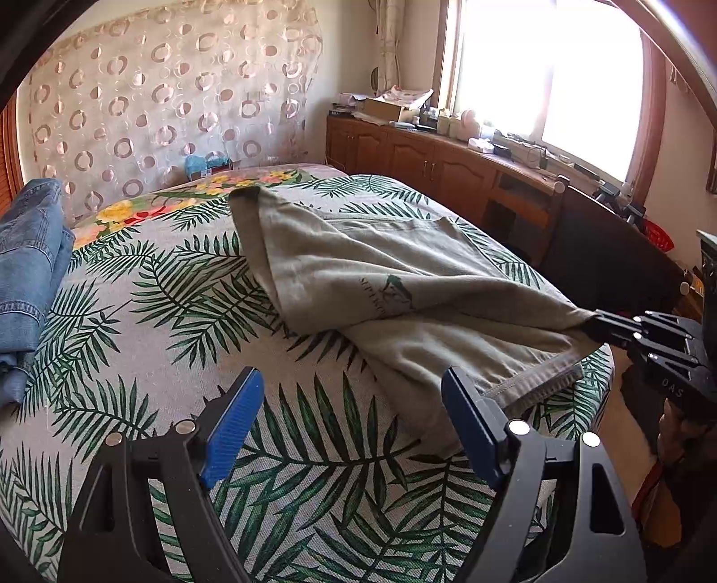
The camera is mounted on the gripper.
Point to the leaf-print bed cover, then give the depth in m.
(179,314), 0.19 metres

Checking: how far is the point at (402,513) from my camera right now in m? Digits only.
0.11

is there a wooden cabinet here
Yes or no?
yes

